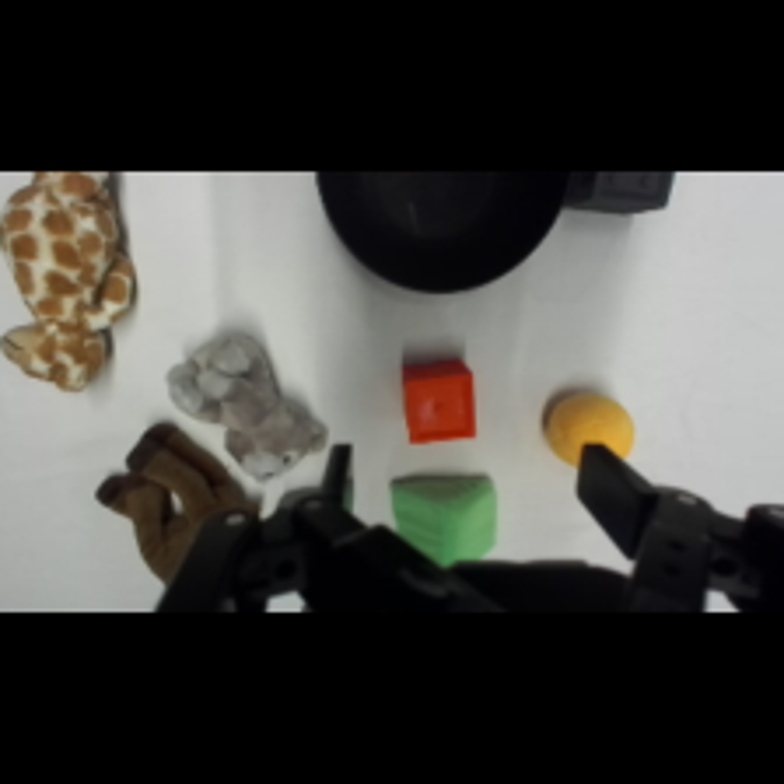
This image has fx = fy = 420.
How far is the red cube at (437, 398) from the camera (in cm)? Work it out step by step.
Physical size ≈ 5.5 cm
Endpoints: (403, 402), (469, 395)
Size in the image = √((469 - 403)² + (402 - 395)²) = 66 px
Depth = focal length × physical size / size in the image = 420 × 5.5 / 66 = 35.0 cm
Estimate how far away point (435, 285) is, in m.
0.316
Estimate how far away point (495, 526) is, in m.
0.424
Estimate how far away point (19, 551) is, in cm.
44.9
